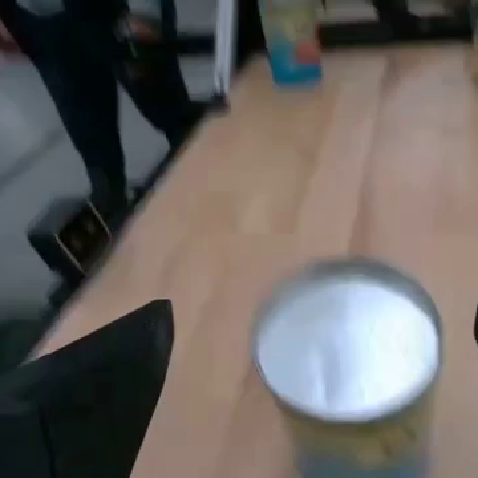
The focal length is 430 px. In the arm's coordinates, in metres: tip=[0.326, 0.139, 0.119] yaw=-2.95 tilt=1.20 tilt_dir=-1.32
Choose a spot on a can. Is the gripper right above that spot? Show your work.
Can: pixel (349, 348)
Where the gripper would land: (343, 401)
Error right in the image: about 0.004 m
Error up in the image: about 0.020 m
Image right, in the arm's axes = (cos(yaw), sin(yaw)) = (cos(-2.95), sin(-2.95)) = (-0.982, -0.190)
Image up, in the arm's axes = (-sin(yaw), cos(yaw)) = (0.190, -0.982)
Move = error right * image right + error up * image up = 0.004 * (-0.982, -0.190) + 0.020 * (0.190, -0.982) = (0.000, -0.020) m
Goal = tip + move = (0.326, 0.139) + (0.000, -0.020) = (0.326, 0.119) m
Length of the move = sqrt(0.000^2 + (-0.020)^2) = 0.02000 m
Lined up (within 0.02 m)? 0.02000 >= 0.02, so no
